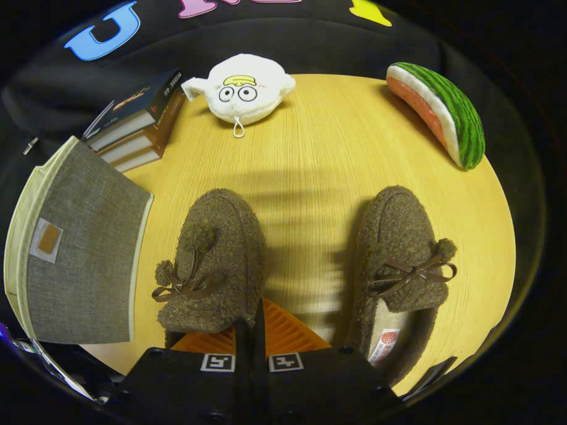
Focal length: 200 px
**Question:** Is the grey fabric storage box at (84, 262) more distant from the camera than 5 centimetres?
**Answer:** yes

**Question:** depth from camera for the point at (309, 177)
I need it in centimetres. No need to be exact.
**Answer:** The distance from the camera to the point at (309, 177) is 26 centimetres.

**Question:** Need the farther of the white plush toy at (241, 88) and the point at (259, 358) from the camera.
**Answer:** Between the white plush toy at (241, 88) and the point at (259, 358), the more distant from the lens is the white plush toy at (241, 88).

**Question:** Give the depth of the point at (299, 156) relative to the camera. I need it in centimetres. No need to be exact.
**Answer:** In this image, the depth of the point at (299, 156) is roughly 28 centimetres.

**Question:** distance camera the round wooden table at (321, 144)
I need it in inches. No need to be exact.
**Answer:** The camera sees the round wooden table at (321, 144) at a depth of 11 inches.

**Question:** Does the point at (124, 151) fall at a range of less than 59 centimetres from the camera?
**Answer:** yes

